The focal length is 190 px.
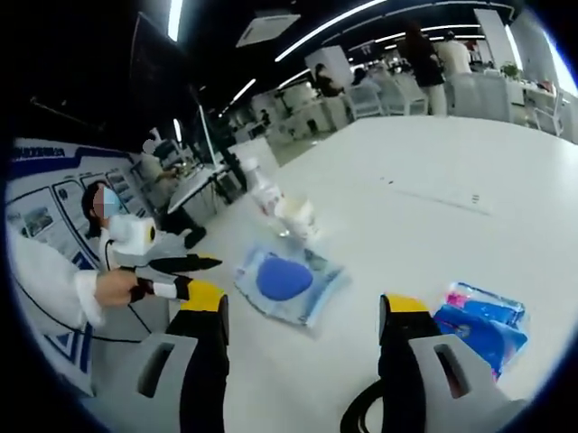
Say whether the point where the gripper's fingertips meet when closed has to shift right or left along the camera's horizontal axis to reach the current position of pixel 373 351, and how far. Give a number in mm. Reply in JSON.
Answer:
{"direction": "right", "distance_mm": 72}

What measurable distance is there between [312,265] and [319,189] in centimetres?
25.7

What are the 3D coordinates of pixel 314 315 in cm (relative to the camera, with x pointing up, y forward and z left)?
(-12.6, 20.7, -1.8)

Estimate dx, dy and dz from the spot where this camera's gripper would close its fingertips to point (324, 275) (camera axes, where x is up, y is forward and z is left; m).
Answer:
(-0.040, 0.141, -0.026)

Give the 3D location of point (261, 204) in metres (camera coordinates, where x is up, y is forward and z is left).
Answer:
(0.013, 0.361, 0.073)

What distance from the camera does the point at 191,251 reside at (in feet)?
1.814

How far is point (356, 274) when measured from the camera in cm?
26.0

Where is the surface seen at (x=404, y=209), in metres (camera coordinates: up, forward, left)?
(0.003, 0.316, -0.193)

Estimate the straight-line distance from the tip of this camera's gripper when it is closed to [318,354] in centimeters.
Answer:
13.3

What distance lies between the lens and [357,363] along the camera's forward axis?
157 mm

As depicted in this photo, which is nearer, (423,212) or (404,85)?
(423,212)

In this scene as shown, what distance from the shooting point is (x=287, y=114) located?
179.21 inches

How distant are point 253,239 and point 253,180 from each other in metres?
0.164

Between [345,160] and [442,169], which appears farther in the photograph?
[345,160]

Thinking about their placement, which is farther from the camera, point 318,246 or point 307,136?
point 307,136

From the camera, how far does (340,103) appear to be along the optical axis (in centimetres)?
310.6

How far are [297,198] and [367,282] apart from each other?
0.193 m

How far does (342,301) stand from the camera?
0.767ft

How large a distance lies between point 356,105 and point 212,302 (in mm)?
3111

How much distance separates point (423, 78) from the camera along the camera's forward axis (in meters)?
1.520

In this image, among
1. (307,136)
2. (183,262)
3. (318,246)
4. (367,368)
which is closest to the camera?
(367,368)

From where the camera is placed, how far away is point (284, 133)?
453.4 centimetres

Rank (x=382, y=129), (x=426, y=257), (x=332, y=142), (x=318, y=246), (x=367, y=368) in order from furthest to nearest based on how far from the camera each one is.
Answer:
1. (x=332, y=142)
2. (x=382, y=129)
3. (x=318, y=246)
4. (x=426, y=257)
5. (x=367, y=368)

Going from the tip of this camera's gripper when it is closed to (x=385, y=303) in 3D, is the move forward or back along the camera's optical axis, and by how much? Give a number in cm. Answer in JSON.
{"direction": "back", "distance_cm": 4.1}

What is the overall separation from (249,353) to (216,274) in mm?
228

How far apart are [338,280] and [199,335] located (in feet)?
0.761

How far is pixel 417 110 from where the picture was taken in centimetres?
188.9
